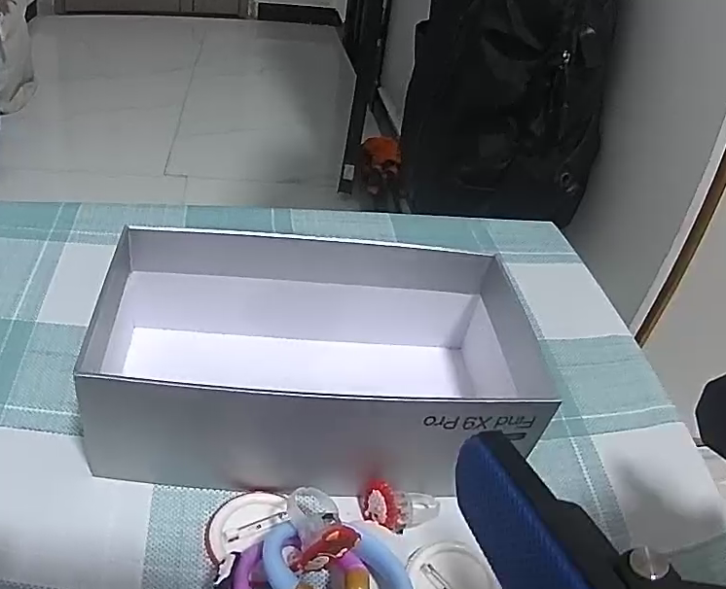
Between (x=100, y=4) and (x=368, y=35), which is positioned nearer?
(x=368, y=35)

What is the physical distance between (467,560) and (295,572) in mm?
76

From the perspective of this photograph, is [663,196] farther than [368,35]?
No

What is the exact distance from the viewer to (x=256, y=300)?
11.65 inches

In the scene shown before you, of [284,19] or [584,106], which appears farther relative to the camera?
[284,19]

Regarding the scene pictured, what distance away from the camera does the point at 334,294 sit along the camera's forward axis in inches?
11.82

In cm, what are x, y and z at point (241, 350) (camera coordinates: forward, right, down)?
(29.9, -6.1, 2.9)

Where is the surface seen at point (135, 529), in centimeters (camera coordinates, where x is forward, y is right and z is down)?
(21.1, -8.4, 9.4)

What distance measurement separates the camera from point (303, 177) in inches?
52.15

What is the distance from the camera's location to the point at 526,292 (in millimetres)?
388

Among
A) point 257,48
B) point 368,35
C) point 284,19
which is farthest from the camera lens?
point 284,19

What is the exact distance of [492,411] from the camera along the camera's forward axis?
222mm

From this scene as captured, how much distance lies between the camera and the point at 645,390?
331 millimetres

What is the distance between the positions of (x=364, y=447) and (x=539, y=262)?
0.797 feet

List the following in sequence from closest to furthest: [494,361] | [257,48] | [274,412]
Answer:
[274,412] → [494,361] → [257,48]

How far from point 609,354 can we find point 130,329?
0.281 metres

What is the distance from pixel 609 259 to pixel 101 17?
2.342 metres

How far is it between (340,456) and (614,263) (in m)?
0.455

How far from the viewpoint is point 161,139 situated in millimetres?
1369

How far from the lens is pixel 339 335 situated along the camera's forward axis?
1.033 feet

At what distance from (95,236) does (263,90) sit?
1.470 meters

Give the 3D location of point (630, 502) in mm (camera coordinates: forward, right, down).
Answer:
(267, 139, 101)

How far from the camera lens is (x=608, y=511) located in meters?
0.261
